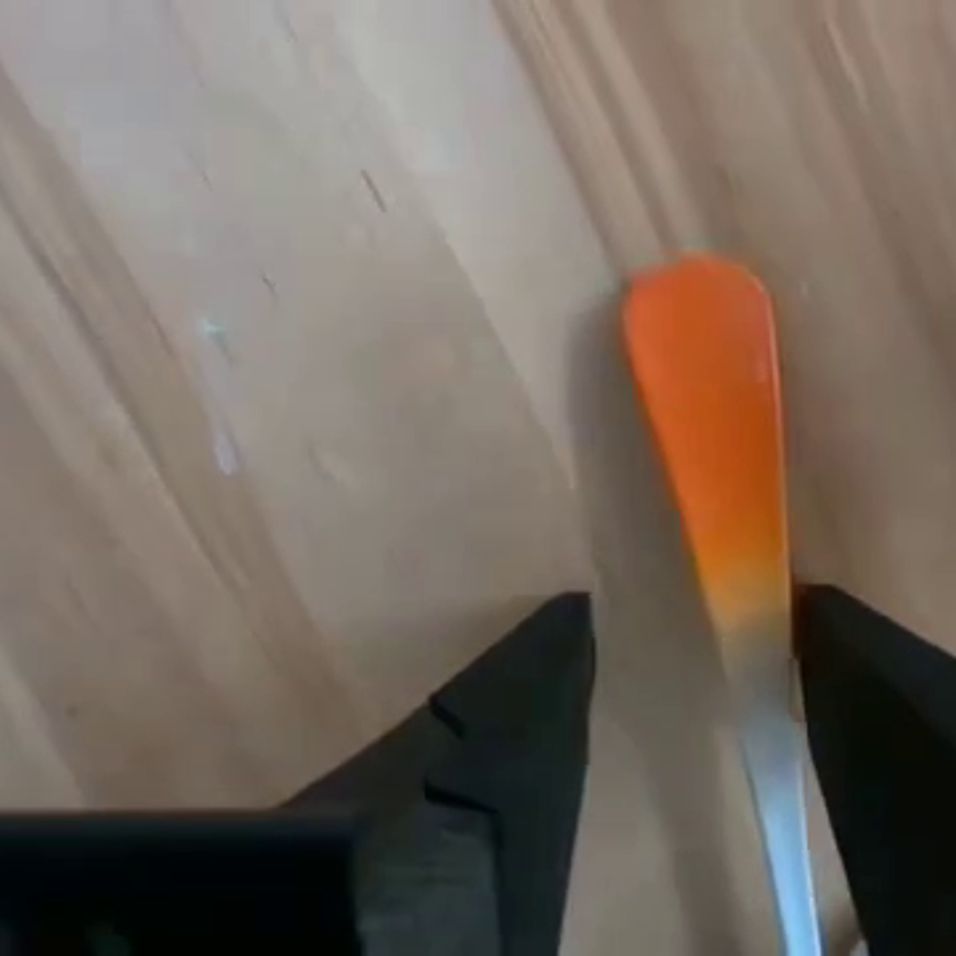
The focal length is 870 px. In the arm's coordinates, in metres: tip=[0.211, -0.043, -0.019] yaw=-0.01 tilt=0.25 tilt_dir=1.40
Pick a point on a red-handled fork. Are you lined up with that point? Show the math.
Red-handled fork: at (715, 428)
Spot straight below the gripper: (693, 627)
Offset right in the picture ≈ 0.001 m
Offset up in the picture ≈ 0.026 m
Picture right, in the arm's axes = (cos(yaw), sin(yaw)) = (cos(-0.01), sin(-0.01)) = (1.000, -0.010)
Picture up, in the arm's axes = (-sin(yaw), cos(yaw)) = (0.010, 1.000)
Move = offset right × picture right + offset up × picture up = 0.001 × (1.000, -0.010) + 0.026 × (0.010, 1.000) = (0.001, 0.026) m
Target = tip + move = (0.211, -0.043) + (0.001, 0.026) = (0.212, -0.017) m
Distance to move = √(0.001² + 0.026²) = 0.026 m
Lined up (within 0.02 m)? 0.026 ≥ 0.02, so no
